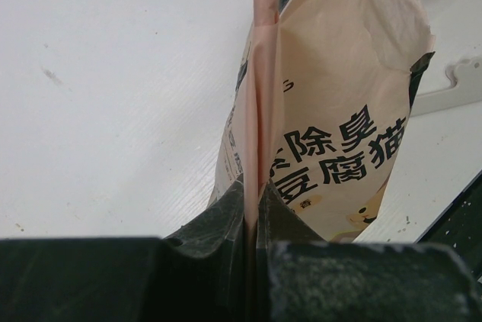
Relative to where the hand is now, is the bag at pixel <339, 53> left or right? right
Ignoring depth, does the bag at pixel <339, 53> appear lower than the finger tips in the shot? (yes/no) no
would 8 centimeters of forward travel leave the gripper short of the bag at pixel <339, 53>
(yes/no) no
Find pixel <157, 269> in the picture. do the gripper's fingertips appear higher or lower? higher
